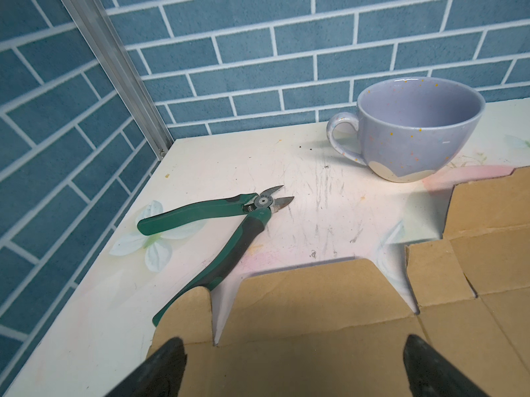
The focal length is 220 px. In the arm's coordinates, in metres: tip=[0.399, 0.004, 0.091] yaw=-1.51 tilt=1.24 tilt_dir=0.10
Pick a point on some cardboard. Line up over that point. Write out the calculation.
Cardboard: pixel (326, 309)
Going straight down, the gripper lands at: (302, 386)
Error right in the image ≈ 0.022 m
Error up in the image ≈ 0.047 m
Image right, in the arm's axes = (cos(yaw), sin(yaw)) = (cos(-1.51), sin(-1.51)) = (0.061, -0.998)
Image up, in the arm's axes = (-sin(yaw), cos(yaw)) = (0.998, 0.061)
Move = error right * image right + error up * image up = 0.022 * (0.061, -0.998) + 0.047 * (0.998, 0.061) = (0.048, -0.019) m
New position = tip + move = (0.399, 0.004) + (0.048, -0.019) = (0.447, -0.015) m
Length of the move = sqrt(0.048^2 + (-0.019)^2) = 0.052 m
Lined up already (within 0.02 m)? 0.052 >= 0.02, so no
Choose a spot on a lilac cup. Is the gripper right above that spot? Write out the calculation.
Lilac cup: pixel (419, 131)
Going straight down, the gripper lands at: (302, 386)
Error right in the image ≈ 0.119 m
Error up in the image ≈ 0.160 m
Image right, in the arm's axes = (cos(yaw), sin(yaw)) = (cos(-1.51), sin(-1.51)) = (0.061, -0.998)
Image up, in the arm's axes = (-sin(yaw), cos(yaw)) = (0.998, 0.061)
Move = error right * image right + error up * image up = 0.119 * (0.061, -0.998) + 0.160 * (0.998, 0.061) = (0.167, -0.109) m
New position = tip + move = (0.399, 0.004) + (0.167, -0.109) = (0.566, -0.105) m
Length of the move = sqrt(0.167^2 + (-0.109)^2) = 0.199 m
Lined up (within 0.02 m)? 0.199 >= 0.02, so no
